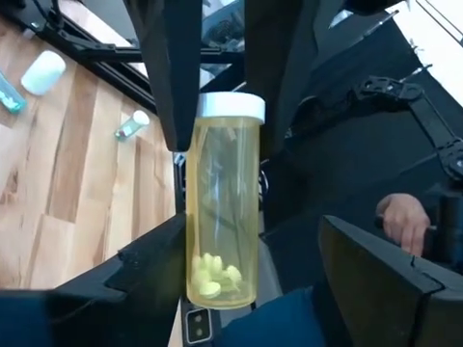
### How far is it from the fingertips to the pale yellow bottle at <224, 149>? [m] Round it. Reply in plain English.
The pale yellow bottle at <224, 149> sits 0.03 m from the gripper's fingertips.

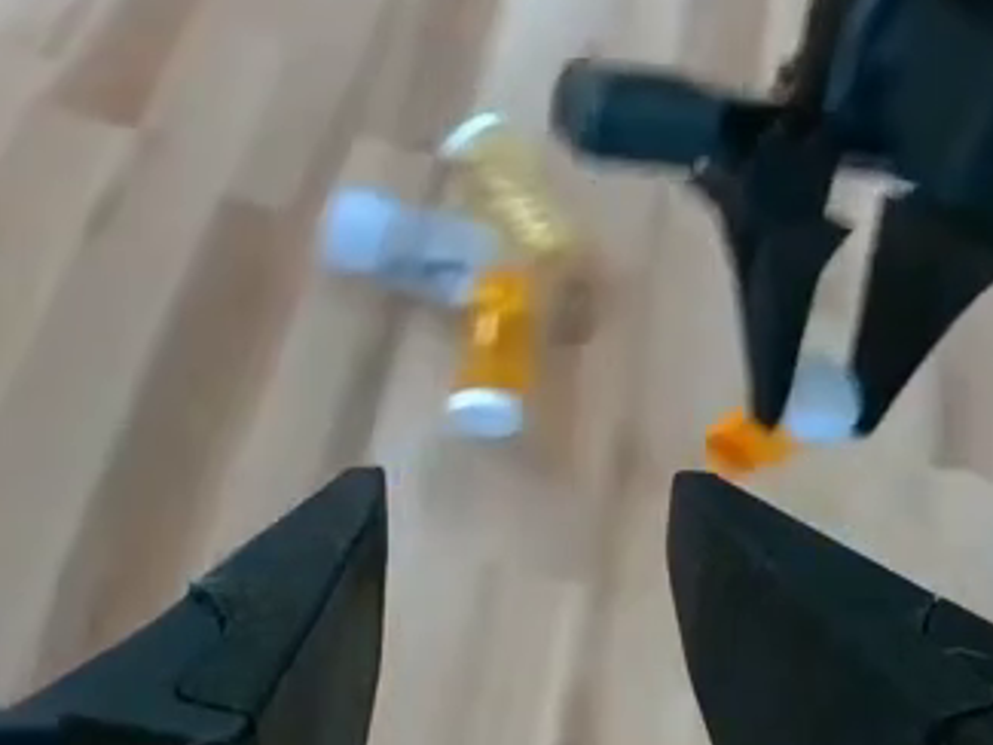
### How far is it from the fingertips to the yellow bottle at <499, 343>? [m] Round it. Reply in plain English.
The yellow bottle at <499, 343> sits 0.27 m from the gripper's fingertips.

